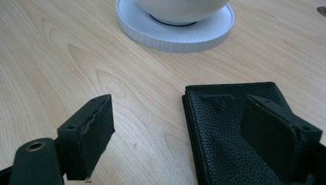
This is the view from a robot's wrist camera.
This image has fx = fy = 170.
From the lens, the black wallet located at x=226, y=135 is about 13 centimeters away.
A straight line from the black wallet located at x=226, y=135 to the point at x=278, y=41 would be 19 centimeters long.
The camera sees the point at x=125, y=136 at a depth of 14 centimeters.
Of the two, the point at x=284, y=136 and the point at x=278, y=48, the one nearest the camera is the point at x=284, y=136.
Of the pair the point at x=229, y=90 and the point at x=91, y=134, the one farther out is the point at x=229, y=90.
